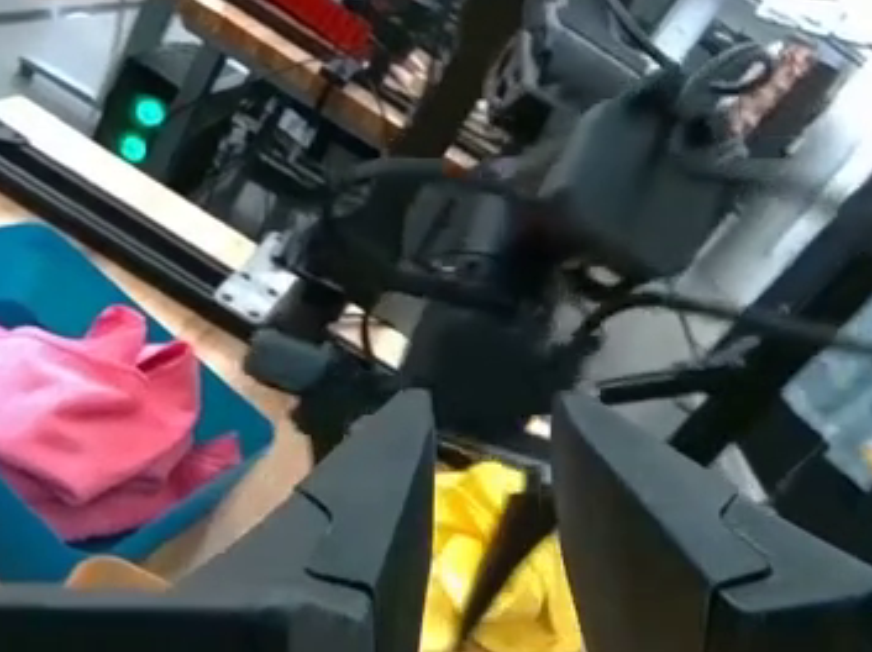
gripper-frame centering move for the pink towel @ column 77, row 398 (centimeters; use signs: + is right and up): -21.9, -16.5
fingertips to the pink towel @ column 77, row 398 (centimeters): 42.5
